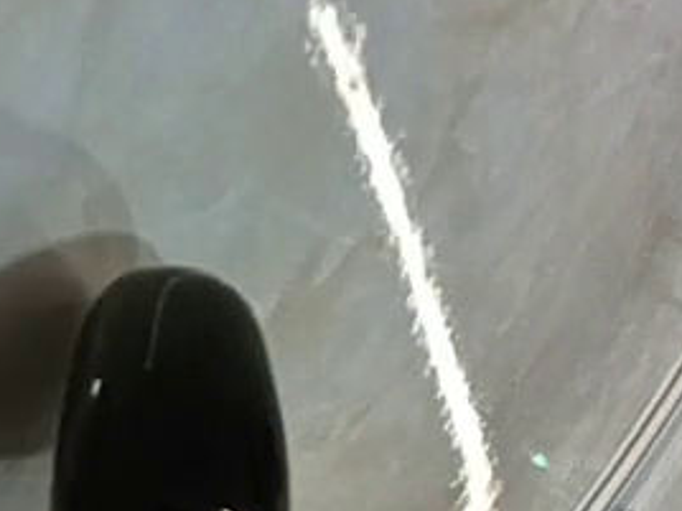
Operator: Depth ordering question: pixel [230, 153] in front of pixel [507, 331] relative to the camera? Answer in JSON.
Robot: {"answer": true}
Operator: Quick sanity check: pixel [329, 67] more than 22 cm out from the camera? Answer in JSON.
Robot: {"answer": false}
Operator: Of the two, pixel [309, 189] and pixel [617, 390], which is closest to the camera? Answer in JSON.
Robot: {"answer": "pixel [309, 189]"}
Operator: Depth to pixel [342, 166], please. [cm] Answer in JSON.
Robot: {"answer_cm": 13.9}
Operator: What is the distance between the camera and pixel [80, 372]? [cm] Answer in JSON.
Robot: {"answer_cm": 9.1}
